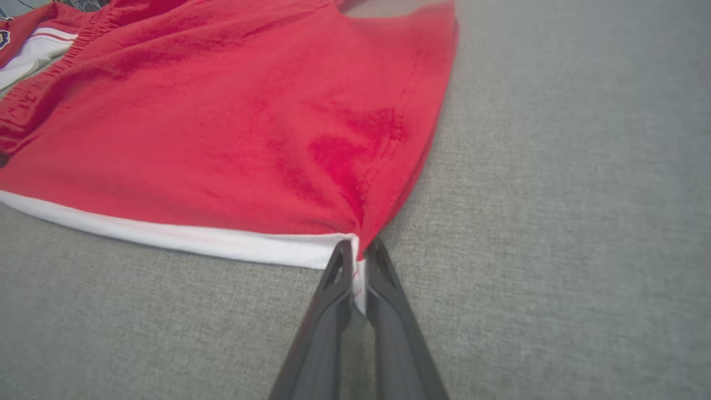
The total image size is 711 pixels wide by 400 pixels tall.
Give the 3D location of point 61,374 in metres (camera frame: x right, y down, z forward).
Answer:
(-0.120, 0.062, 0.105)

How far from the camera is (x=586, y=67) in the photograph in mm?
122

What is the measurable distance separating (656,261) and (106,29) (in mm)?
383

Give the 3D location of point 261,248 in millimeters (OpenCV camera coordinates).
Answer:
(-38, 11, 110)

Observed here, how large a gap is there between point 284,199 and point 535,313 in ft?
0.32

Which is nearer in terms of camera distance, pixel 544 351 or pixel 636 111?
pixel 544 351

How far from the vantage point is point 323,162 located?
0.12 metres

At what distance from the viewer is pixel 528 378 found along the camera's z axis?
0.07m

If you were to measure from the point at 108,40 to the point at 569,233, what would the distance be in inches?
12.50

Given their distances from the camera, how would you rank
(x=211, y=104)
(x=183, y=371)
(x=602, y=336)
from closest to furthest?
1. (x=602, y=336)
2. (x=183, y=371)
3. (x=211, y=104)

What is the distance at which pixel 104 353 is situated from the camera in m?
0.10

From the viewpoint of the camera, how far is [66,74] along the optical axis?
0.579ft

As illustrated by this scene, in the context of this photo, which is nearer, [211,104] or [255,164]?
[255,164]

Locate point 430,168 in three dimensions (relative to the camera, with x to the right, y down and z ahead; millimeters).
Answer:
(30, -21, 109)

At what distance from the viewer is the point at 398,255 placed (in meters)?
0.10

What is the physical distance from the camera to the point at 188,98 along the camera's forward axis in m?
0.16

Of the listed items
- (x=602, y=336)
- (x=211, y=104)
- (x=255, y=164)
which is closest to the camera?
(x=602, y=336)

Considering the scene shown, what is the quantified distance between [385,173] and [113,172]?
0.14m

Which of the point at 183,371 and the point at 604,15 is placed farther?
the point at 604,15

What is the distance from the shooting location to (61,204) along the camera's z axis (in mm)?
144

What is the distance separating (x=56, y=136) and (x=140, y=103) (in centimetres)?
6.0

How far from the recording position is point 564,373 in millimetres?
72

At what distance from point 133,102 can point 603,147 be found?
250mm
